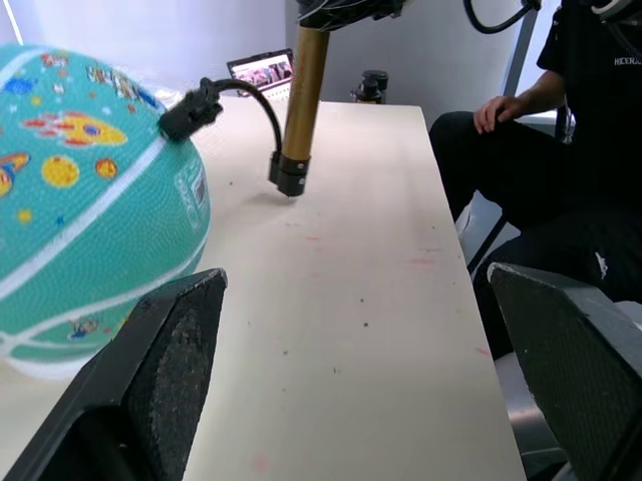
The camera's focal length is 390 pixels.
[request] When the brass cylinder is moved to the ball, does it go right or left in the photo?
[reply] Left
[request] The brass cylinder is fixed. To meet it, should the ball go farther from the camera or closer to the camera? Reply with one of those two words.
[reply] Farther
[request] Considering only the image's vertical axis, to reach the ball, which way does the brass cylinder need to move?
[reply] Down
